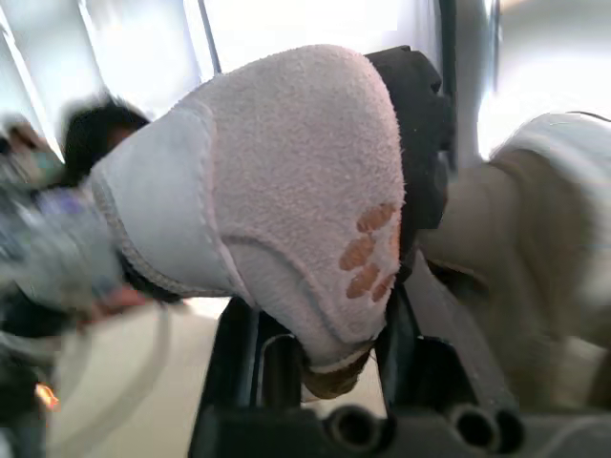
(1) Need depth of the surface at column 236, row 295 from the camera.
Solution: 2.5 inches
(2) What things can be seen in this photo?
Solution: A pale shoe with brown spots, a blurry beige shoe-like item on the right, black gripper parts, a blurry person with dark hair and bright windows.
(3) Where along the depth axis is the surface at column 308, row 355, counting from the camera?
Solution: 2.5 inches
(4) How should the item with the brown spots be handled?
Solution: Gently, to avoid scuffing it
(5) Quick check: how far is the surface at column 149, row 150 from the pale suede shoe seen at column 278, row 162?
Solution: 1.0 inches
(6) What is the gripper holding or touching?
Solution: A pale suede shoe
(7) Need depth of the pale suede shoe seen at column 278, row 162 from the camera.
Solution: 2.2 inches
